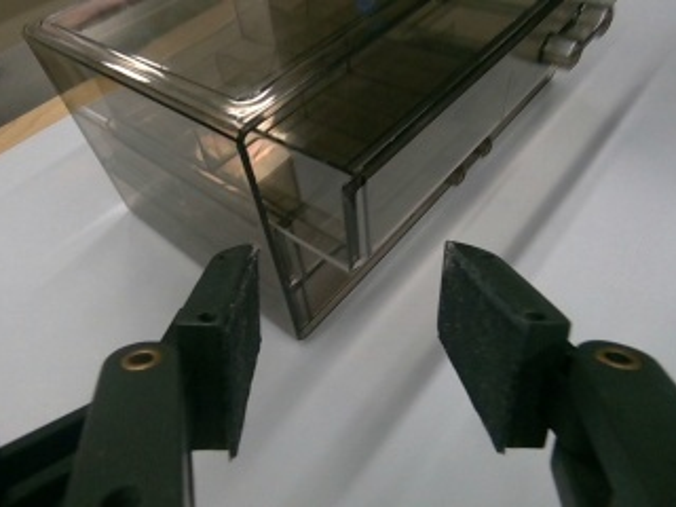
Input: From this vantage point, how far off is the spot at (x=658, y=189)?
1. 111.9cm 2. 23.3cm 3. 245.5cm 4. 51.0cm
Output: 2
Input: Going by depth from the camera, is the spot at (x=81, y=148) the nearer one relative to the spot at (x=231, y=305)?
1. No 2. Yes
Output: 1
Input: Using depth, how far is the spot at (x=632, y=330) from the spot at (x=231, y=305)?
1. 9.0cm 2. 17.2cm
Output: 2
